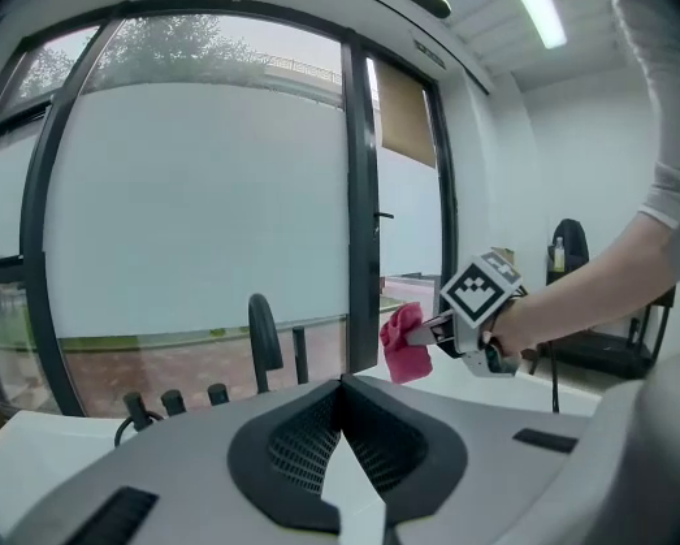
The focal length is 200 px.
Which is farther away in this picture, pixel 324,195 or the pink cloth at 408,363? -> pixel 324,195
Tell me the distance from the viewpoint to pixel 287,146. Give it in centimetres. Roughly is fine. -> 86 centimetres
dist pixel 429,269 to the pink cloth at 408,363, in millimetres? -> 1173 millimetres
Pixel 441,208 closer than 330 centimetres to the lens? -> yes
